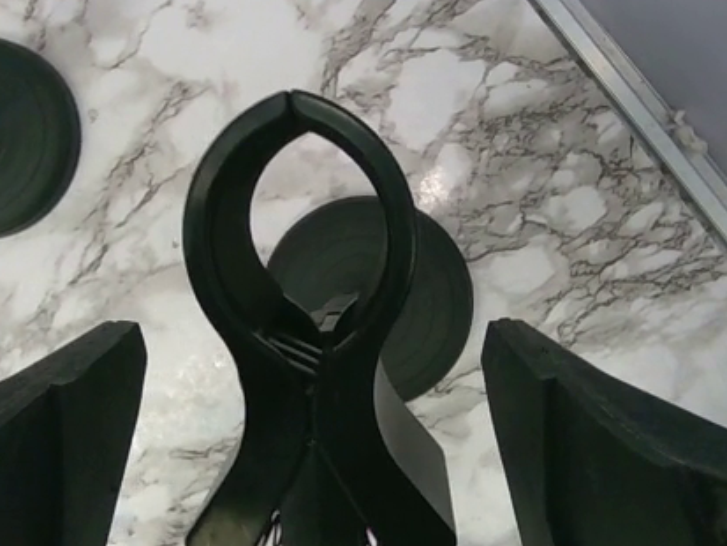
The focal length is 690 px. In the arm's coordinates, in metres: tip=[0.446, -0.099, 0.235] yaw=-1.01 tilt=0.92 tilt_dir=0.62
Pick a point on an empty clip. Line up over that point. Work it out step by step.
Empty clip: at (310, 435)
Going straight down, the gripper lands at: (312, 336)
Offset right in the picture ≈ 0.000 m
Offset up in the picture ≈ -0.018 m
Picture right, in the arm's axes = (cos(yaw), sin(yaw)) = (cos(-1.01), sin(-1.01)) = (0.532, -0.847)
Picture up, in the arm's axes = (-sin(yaw), cos(yaw)) = (0.847, 0.532)
Move = offset right × picture right + offset up × picture up = 0.000 × (0.532, -0.847) + (-0.018) × (0.847, 0.532) = (-0.015, -0.010) m
Target = tip + move = (0.446, -0.099) + (-0.015, -0.010) = (0.431, -0.109) m
Distance to move = √((-0.015)² + (-0.010)²) = 0.018 m
Lined up already (within 0.02 m)? 0.018 < 0.02, so yes
